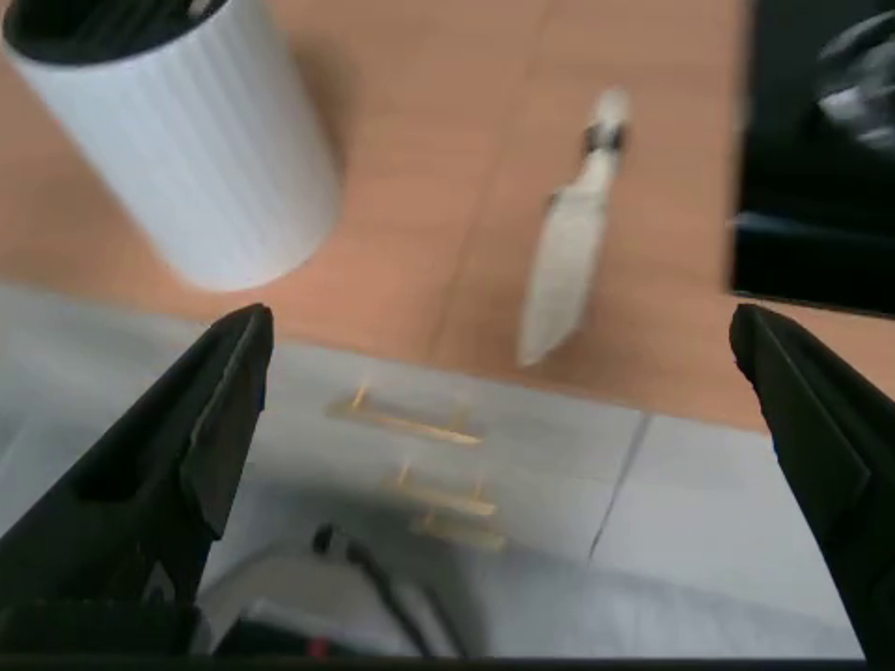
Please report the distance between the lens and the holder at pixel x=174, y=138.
34.3 cm.

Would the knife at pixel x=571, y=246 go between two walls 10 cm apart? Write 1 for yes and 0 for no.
1

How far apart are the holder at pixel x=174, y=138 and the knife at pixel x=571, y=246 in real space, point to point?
27.5 cm.

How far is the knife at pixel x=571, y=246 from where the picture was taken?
46.1 cm.

